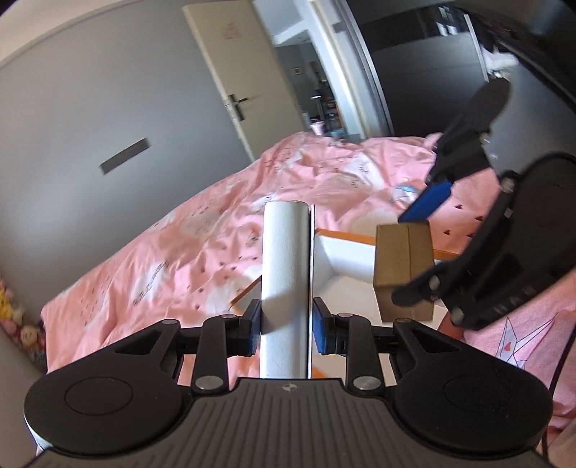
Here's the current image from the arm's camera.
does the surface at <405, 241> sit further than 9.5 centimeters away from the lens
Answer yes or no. Yes.
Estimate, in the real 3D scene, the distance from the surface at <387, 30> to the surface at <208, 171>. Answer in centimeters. 185.8 centimeters
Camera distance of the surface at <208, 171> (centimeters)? Maybe 215.0 centimeters.
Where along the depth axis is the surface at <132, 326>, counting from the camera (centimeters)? Roughly 56.6 centimeters.
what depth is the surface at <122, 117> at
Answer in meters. Its depth is about 1.643 meters.
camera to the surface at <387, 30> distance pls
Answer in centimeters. Roughly 143.5 centimeters from the viewpoint.
